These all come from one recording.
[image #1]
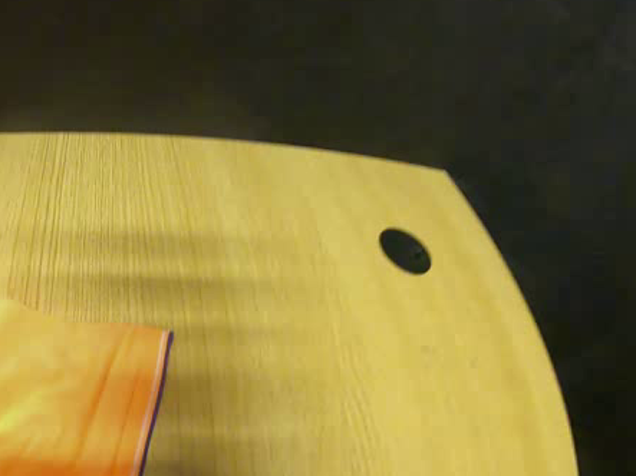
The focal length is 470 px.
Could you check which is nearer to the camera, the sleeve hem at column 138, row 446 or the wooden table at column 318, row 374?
sleeve hem
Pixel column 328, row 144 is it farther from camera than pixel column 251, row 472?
Yes
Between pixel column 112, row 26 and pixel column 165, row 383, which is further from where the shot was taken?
pixel column 112, row 26
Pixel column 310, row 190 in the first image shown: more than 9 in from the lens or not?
Yes
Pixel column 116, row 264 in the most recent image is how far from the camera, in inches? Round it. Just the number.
11
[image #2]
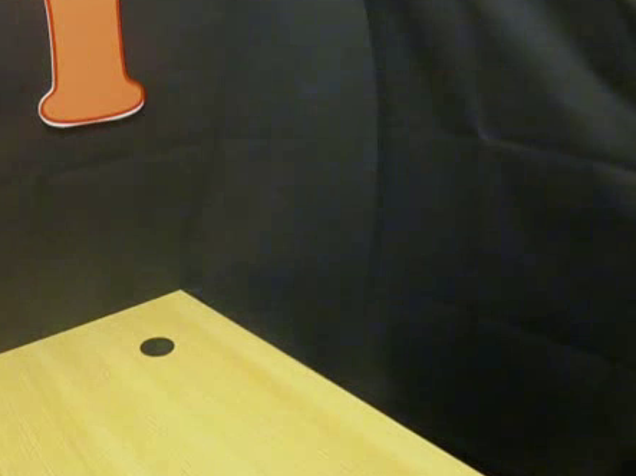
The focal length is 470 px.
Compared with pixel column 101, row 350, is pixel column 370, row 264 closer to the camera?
No
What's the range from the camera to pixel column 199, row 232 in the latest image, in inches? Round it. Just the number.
32
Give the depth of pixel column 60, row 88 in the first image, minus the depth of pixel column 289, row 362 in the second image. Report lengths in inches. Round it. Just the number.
-13
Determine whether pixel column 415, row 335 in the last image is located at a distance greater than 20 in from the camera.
Yes
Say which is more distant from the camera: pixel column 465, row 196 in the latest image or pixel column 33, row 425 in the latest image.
pixel column 465, row 196 in the latest image
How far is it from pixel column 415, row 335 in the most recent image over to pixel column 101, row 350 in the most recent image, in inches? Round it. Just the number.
22
